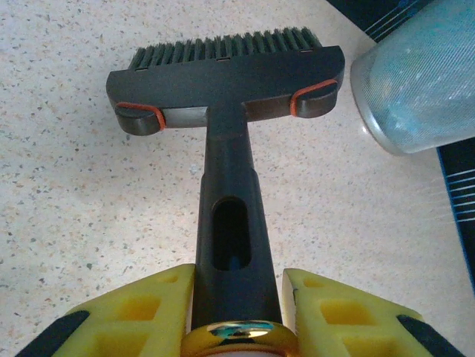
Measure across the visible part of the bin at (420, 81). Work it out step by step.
Real size ≈ 22.5 cm
Edge pixels: (412, 17), (412, 153)
Size in pixels = 153 - 17 = 136 px
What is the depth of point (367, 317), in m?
0.065
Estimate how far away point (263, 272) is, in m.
0.083
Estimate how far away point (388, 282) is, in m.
0.411
